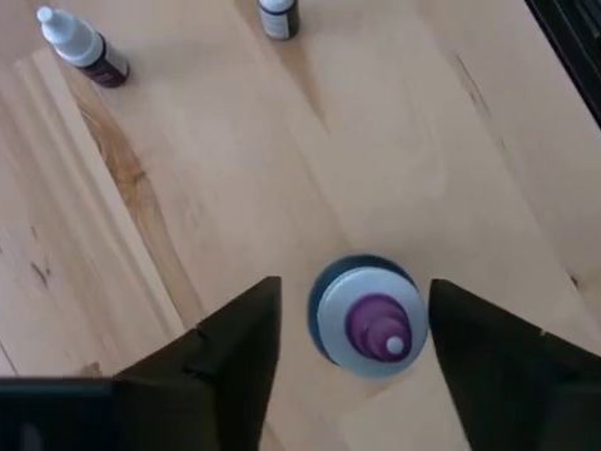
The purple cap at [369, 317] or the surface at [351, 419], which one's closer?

The purple cap at [369, 317]

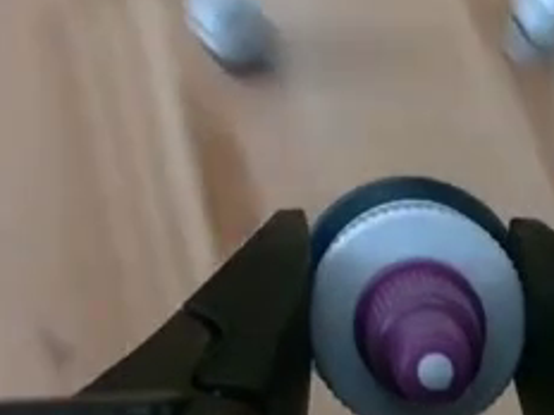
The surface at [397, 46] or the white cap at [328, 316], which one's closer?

The white cap at [328, 316]

